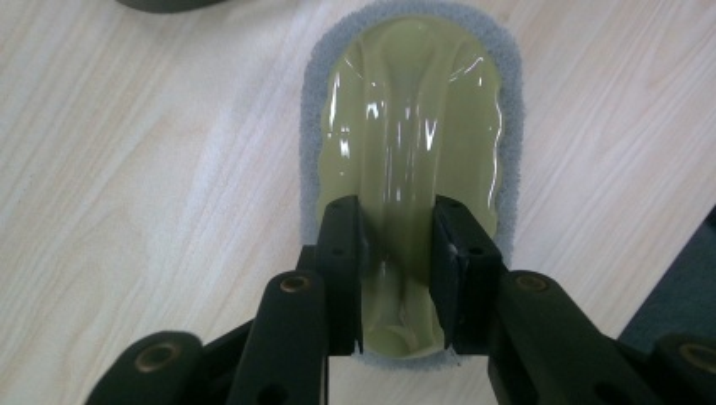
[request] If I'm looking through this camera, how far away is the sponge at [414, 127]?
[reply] 3.8in
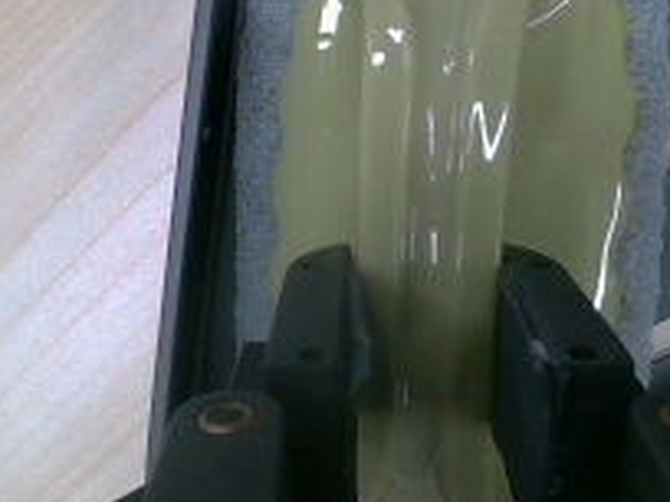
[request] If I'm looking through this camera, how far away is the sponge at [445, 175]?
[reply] 3.8in
